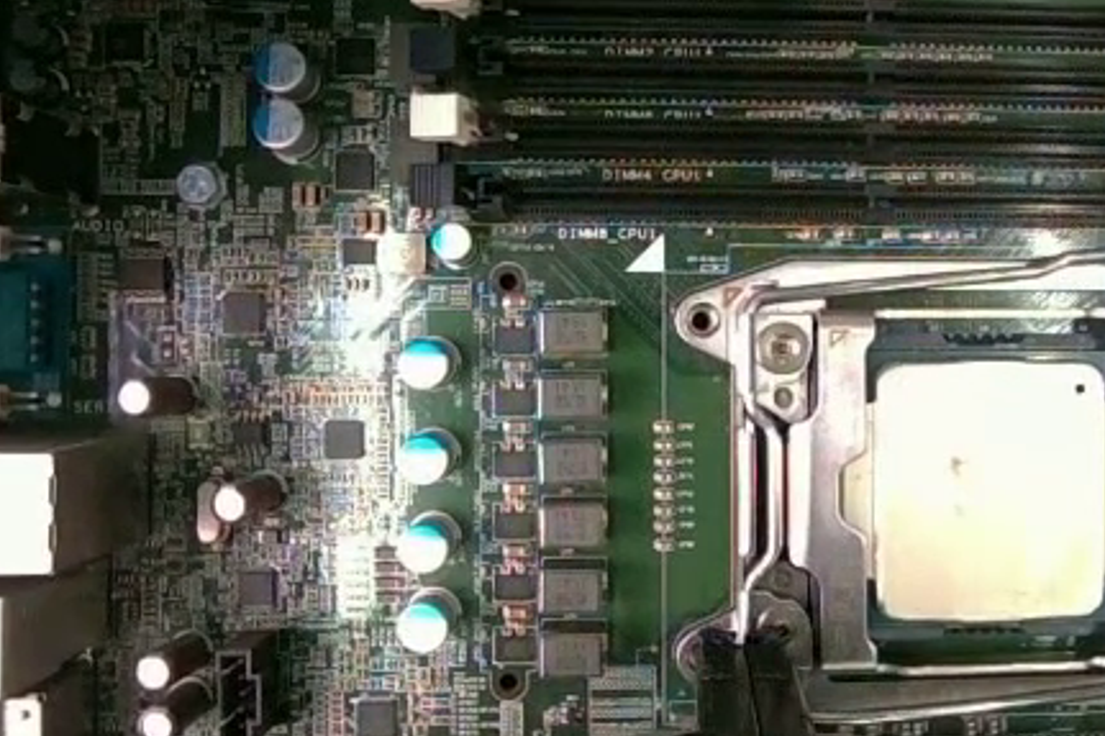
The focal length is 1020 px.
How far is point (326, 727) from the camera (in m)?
0.17
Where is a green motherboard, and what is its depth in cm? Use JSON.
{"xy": [342, 350], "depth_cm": 16.9}
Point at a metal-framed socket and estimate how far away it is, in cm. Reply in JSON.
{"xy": [762, 478], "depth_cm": 16.9}
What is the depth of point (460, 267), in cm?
16.9
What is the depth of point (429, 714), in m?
0.17
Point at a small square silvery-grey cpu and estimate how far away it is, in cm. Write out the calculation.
Pixel: (988, 488)
Edge pixels: (984, 361), (990, 622)
Span in the image = sqrt((990 - 984)**2 + (622 - 361)**2) = 261 px
Actual span ~ 4.3 cm
Distance = focal length * actual span / span in the image = 1020 * 4.3 / 261 = 16.8 cm
